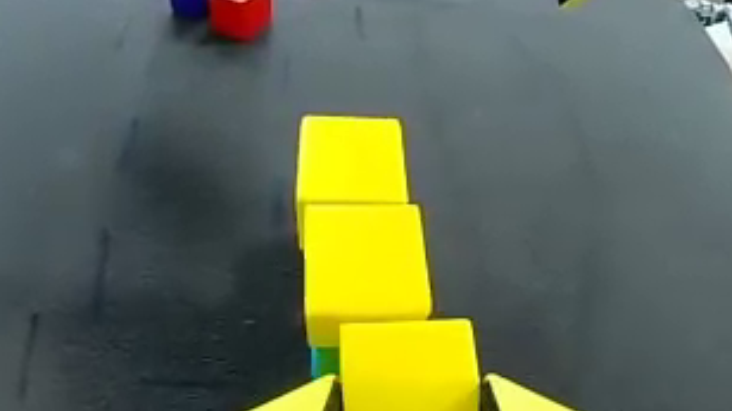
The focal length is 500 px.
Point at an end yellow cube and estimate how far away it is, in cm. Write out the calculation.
Position in the image: (348, 153)
Edge pixels: (298, 180), (405, 180)
Size in pixels = 405 - 298 = 107 px
Actual size ≈ 3.0 cm
Distance from the camera = focal length * actual size / size in pixels = 500 * 3.0 / 107 = 14.0 cm
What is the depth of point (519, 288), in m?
0.228
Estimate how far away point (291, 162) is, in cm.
24.7
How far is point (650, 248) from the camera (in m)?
0.254
